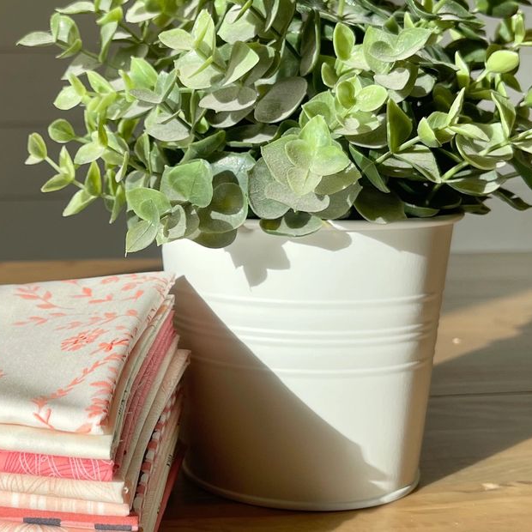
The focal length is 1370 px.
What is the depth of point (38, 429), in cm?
50.2
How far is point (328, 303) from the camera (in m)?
0.564
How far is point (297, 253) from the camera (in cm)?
56.1
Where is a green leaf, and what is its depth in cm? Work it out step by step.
Position in the image: (293, 225)
Opposite edges: (260, 226), (324, 224)
Size in pixels = sqrt((324 - 260)**2 + (226 - 224)**2) = 64 px
True size ~ 2.6 cm
Distance from the camera = focal length * true size / size in pixels = 1370 * 2.6 / 64 = 55.7 cm
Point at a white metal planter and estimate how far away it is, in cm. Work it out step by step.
Position in the image: (311, 359)
Opposite edges: (259, 504), (359, 221)
Size in pixels = sqrt((359 - 259)**2 + (504 - 221)**2) = 300 px
True size ~ 12.7 cm
Distance from the camera = focal length * true size / size in pixels = 1370 * 12.7 / 300 = 58.0 cm
